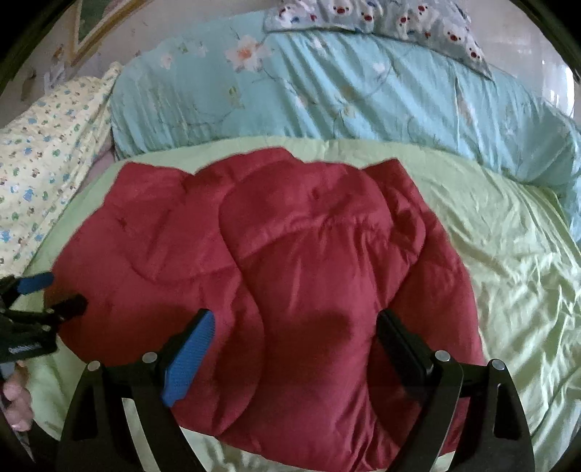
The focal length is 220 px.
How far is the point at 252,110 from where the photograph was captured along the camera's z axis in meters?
0.444

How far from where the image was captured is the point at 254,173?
0.236m

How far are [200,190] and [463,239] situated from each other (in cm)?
34.7

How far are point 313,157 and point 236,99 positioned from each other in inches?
9.31

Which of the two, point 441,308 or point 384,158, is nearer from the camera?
point 441,308

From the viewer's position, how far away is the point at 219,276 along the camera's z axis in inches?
5.90

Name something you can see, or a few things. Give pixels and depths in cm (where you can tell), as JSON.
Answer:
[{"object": "bear-print pillow", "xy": [381, 18]}, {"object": "jacket", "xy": [290, 254], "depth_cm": 15.7}]

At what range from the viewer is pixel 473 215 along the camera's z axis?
28.0 centimetres

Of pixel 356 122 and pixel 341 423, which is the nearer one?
pixel 341 423

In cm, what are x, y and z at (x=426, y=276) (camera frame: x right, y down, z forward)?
(9.5, 2.0, 14.0)

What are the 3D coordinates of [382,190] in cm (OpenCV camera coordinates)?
(9.3, -6.1, 21.7)

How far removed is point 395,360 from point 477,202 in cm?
39.1

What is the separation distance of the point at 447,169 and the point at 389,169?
25.6 centimetres

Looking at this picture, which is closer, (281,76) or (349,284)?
(349,284)

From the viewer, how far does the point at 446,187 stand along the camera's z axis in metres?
0.333

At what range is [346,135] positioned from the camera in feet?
1.488

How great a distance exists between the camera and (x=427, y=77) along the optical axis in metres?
0.328

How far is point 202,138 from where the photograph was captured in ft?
1.676
